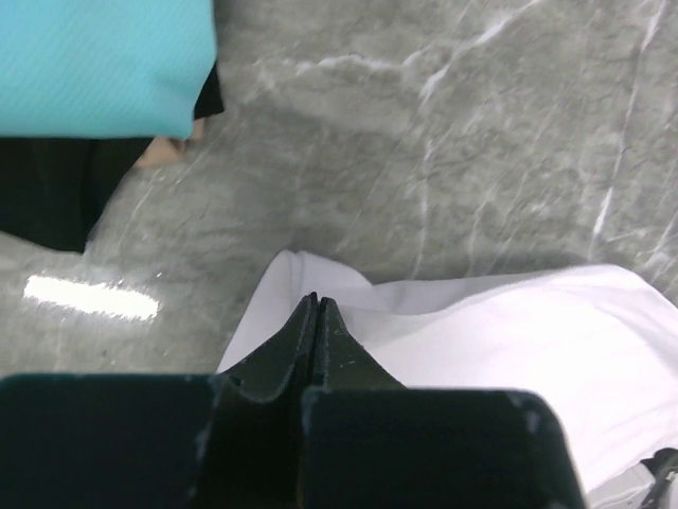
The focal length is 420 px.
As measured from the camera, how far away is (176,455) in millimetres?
30

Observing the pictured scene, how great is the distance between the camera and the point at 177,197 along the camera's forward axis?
0.185m

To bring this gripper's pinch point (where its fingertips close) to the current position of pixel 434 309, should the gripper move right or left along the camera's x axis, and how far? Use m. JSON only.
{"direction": "right", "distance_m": 0.061}

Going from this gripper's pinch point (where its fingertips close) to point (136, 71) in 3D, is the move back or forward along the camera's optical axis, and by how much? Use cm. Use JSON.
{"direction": "back", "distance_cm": 4.7}

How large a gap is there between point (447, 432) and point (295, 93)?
182 millimetres

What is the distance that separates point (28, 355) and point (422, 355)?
7.83 inches

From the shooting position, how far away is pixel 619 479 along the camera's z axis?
0.329m

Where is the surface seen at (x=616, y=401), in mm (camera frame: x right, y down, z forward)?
(206, 107, 303)

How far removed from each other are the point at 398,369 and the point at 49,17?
0.217 metres

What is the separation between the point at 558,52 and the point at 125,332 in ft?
0.868

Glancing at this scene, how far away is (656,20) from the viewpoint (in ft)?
0.770

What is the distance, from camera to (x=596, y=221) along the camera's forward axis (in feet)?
0.849

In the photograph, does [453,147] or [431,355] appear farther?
[431,355]

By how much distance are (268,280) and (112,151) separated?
0.089 metres

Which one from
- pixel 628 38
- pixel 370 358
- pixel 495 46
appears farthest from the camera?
pixel 628 38

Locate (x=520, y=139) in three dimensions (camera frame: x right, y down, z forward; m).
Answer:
(0.101, -0.065, 0.228)

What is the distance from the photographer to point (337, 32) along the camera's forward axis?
7.35 inches

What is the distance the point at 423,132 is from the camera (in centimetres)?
21.1

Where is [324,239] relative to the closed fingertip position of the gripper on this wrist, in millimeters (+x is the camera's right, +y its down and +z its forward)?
(-1, -27, 60)

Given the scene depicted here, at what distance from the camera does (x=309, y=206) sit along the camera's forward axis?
0.666ft

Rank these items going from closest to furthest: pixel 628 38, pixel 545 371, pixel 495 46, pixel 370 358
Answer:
pixel 370 358
pixel 495 46
pixel 628 38
pixel 545 371

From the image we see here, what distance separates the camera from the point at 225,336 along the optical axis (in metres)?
0.207

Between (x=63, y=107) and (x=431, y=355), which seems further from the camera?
(x=431, y=355)

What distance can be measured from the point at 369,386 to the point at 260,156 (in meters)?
0.142

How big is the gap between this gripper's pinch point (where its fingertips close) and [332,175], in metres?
0.078

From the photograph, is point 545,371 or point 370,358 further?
point 545,371

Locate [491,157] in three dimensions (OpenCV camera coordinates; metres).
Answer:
(0.084, -0.054, 0.226)
